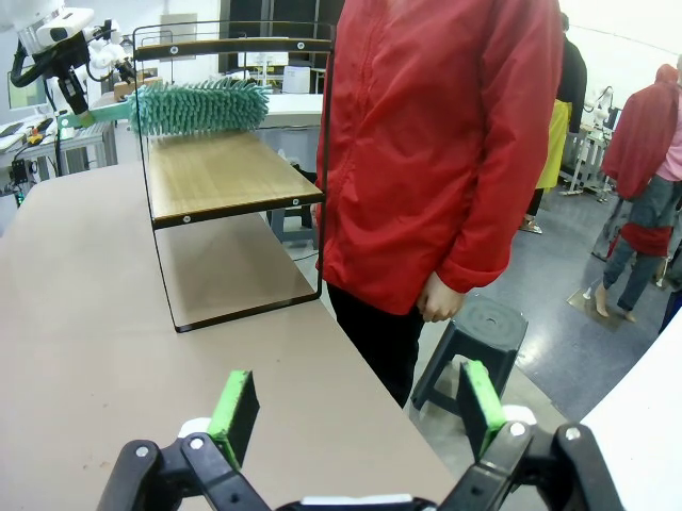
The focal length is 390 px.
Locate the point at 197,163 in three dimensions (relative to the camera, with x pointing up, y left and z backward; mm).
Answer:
(160, 210, -556)

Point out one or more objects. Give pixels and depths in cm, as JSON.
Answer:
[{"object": "shelf", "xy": [229, 177], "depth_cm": 51.3}, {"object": "duster", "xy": [197, 108], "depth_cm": 61.8}, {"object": "black stool", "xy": [482, 331], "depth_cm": 117.6}, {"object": "red jacket", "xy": [436, 148], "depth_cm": 51.1}]

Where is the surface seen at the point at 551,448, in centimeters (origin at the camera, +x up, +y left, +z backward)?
(-4.9, -5.9, -8.5)

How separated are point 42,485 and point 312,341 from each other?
0.37 m

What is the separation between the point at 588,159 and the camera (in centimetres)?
332.8

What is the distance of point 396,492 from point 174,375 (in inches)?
11.06

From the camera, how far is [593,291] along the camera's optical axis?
1934mm

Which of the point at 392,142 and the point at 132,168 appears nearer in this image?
the point at 392,142

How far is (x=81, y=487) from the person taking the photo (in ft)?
0.92

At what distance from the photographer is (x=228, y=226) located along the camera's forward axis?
755 mm

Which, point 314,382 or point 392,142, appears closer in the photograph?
point 314,382

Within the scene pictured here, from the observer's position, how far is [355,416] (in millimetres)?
377

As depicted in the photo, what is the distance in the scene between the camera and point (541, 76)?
412 mm

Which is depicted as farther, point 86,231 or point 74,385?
point 86,231

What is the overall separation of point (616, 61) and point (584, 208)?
1.72 meters

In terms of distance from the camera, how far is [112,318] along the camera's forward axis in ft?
1.65

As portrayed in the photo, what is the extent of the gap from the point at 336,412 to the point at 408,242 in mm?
292

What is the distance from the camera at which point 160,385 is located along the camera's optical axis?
405 millimetres
